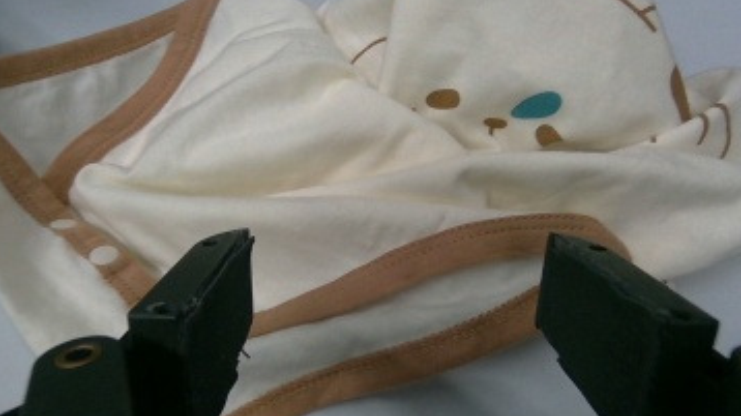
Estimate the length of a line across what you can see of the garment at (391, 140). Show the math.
Actual size: about 23.7 cm
Edges: (3, 297), (661, 31)
Apparent size = sqrt((661 - 3)^2 + (297 - 31)^2) = 710 px
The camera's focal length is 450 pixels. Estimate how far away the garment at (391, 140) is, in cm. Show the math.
Depth = focal length * actual size / apparent size = 450 * 23.7 / 710 = 15.0 cm
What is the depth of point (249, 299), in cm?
9.6
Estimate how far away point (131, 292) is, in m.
0.149
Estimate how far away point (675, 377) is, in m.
0.063
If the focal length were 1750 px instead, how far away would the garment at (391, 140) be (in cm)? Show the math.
Depth = focal length * actual size / apparent size = 1750 * 23.7 / 710 = 58.4 cm
